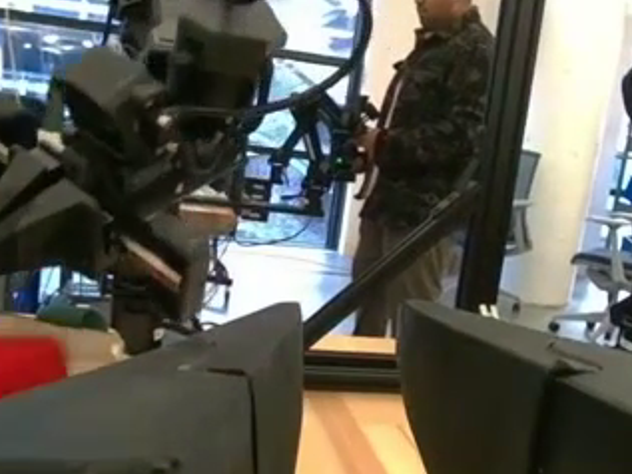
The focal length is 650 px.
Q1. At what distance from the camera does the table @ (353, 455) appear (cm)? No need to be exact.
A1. Looks like 58 cm.

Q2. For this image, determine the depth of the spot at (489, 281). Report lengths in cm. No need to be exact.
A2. I'd estimate 73 cm.

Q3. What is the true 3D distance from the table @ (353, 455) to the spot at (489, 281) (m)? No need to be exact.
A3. About 0.26 m.

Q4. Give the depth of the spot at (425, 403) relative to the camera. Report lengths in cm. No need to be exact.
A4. I'd say 9 cm.

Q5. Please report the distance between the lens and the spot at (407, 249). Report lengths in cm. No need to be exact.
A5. That's 70 cm.

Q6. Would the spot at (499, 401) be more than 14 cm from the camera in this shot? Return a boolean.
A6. false

